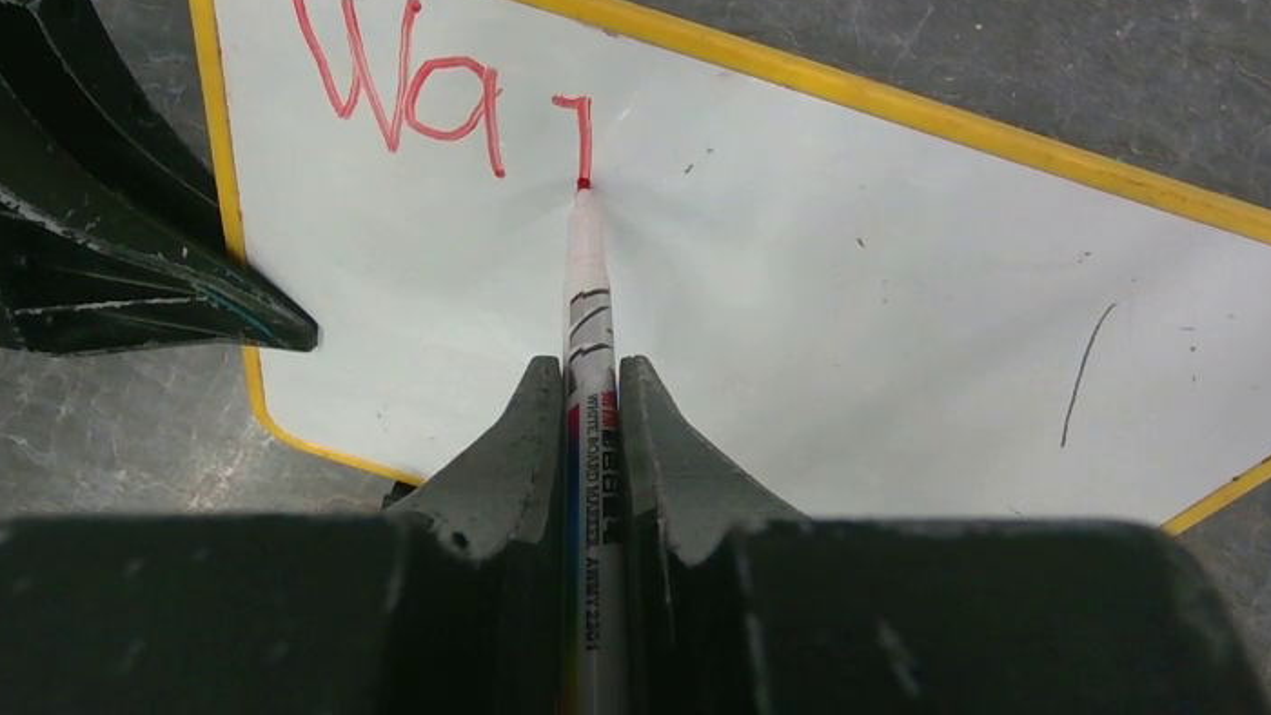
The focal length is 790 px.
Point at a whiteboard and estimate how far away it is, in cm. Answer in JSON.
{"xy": [877, 284], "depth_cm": 19.4}
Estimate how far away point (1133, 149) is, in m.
0.345
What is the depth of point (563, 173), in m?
0.189
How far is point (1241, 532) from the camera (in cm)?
33.8
